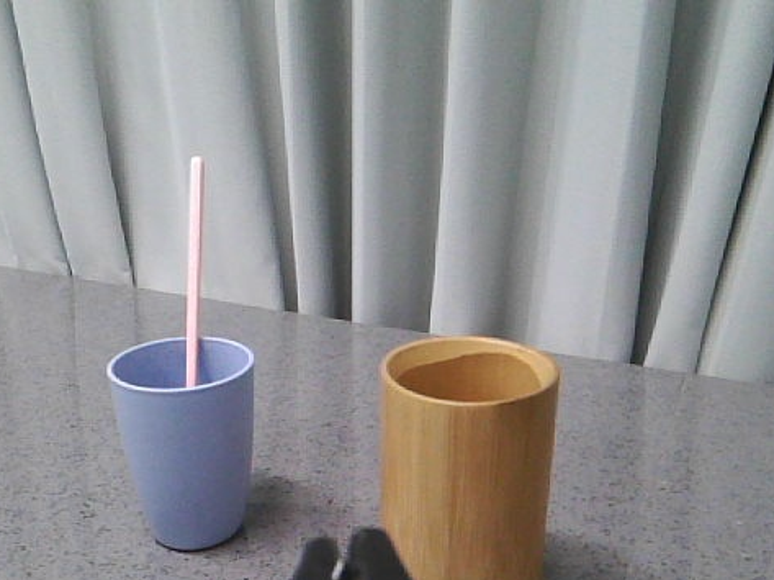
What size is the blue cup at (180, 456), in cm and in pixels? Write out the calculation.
Real span ≈ 12.0 cm
Opposite edges: (180, 338), (180, 549)
Apparent span = 549 − 338 = 211 px
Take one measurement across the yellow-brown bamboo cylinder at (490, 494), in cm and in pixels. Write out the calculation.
Real span ≈ 7.4 cm
Opposite edges: (383, 494), (549, 494)
Apparent span = 549 − 383 = 166 px
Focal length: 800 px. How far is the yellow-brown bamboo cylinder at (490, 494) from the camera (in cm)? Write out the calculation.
Depth = focal length × real span ÷ apparent span = 800 × 7.4 ÷ 166 = 35.7 cm
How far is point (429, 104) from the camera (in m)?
0.744
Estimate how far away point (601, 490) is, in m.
0.513
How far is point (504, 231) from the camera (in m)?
0.747
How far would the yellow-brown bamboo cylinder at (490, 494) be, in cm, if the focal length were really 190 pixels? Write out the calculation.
Depth = focal length × real span ÷ apparent span = 190 × 7.4 ÷ 166 = 8.5 cm
